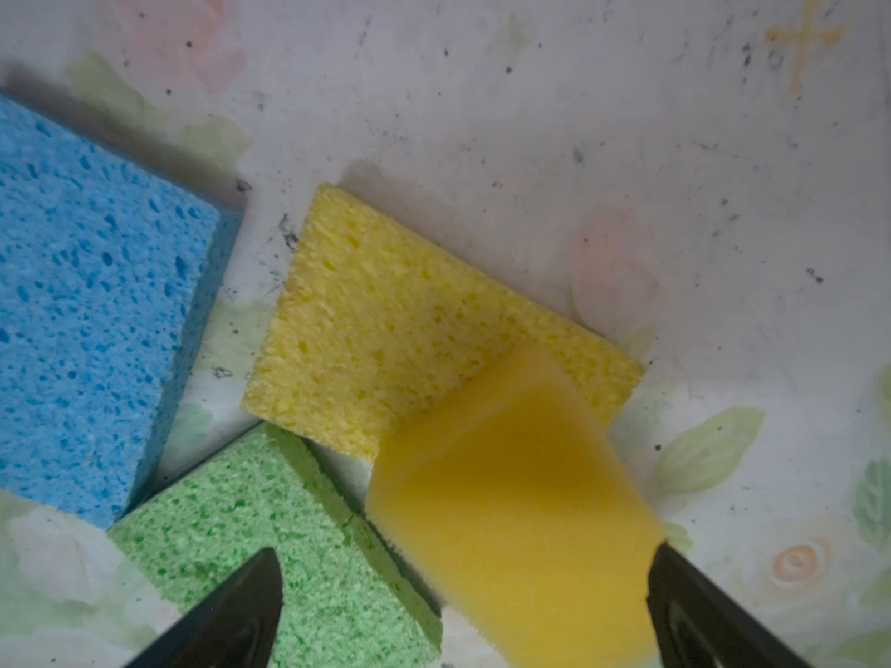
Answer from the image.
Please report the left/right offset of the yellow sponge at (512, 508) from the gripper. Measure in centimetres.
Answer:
right 1.6
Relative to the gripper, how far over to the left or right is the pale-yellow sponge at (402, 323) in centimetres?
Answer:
left 1.8
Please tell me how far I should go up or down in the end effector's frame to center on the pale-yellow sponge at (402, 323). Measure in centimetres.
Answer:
up 4.1
